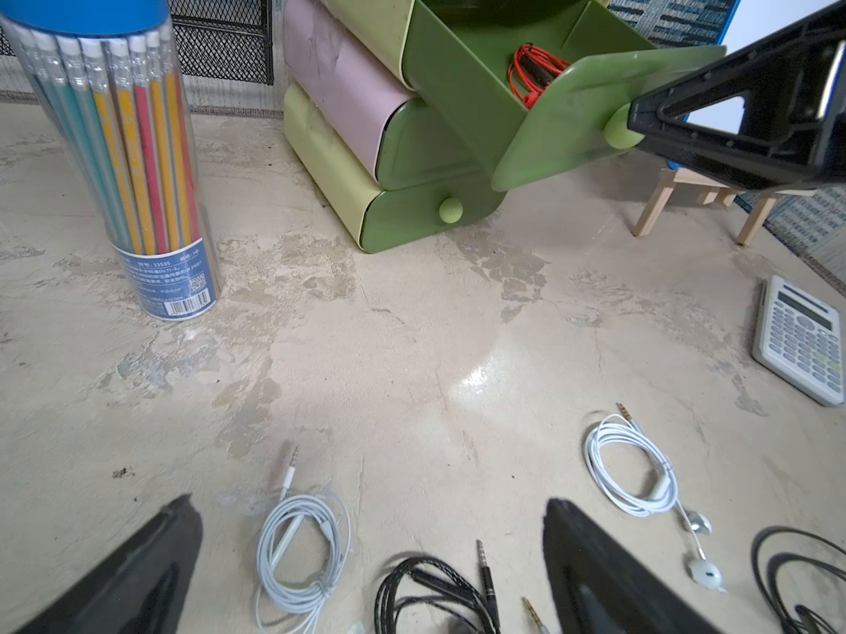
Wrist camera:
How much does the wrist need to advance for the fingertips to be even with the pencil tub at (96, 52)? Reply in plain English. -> For the fingertips to be even with the pencil tub at (96, 52), the arm must advance 0.121 m.
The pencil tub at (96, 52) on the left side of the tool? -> Yes.
